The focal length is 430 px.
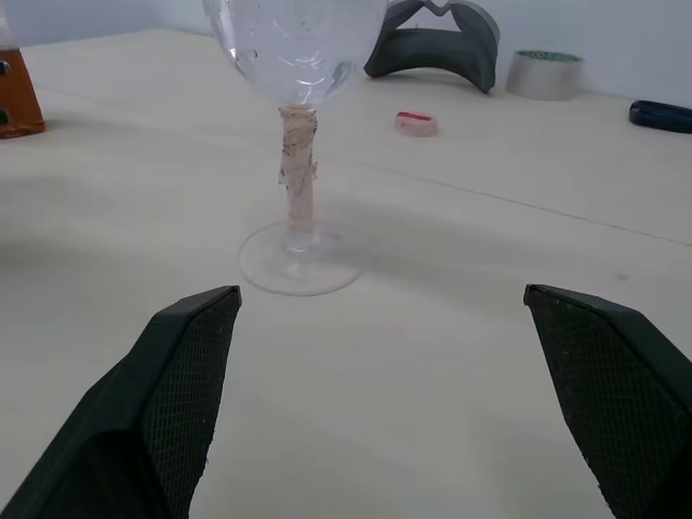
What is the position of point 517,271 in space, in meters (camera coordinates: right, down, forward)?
(0.090, 0.006, 0.219)

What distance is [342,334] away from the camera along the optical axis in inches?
7.07

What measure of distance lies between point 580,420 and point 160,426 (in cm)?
7.4

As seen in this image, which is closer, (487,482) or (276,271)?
(487,482)

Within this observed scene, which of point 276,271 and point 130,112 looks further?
point 130,112

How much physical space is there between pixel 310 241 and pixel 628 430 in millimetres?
175

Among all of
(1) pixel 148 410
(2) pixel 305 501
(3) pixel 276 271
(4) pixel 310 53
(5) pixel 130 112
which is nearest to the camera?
(1) pixel 148 410

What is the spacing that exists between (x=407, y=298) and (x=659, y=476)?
14.0 cm

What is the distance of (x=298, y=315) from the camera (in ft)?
0.62

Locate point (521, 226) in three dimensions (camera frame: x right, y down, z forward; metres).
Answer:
(0.109, -0.020, 0.257)

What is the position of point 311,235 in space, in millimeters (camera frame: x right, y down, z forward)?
(-15, -13, 223)

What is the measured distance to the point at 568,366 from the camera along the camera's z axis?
8.5cm

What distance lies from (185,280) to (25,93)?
263 millimetres

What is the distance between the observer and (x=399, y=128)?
39.4cm

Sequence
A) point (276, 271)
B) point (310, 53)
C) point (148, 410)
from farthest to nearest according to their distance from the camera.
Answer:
1. point (276, 271)
2. point (310, 53)
3. point (148, 410)

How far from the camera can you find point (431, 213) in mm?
267

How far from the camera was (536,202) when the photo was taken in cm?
28.5

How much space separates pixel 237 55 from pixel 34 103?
283 mm

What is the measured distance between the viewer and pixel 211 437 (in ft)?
0.27

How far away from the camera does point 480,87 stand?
0.53 m

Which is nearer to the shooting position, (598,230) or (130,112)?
(598,230)

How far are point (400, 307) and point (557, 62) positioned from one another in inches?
17.88

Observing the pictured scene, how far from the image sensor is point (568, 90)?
51.7 centimetres
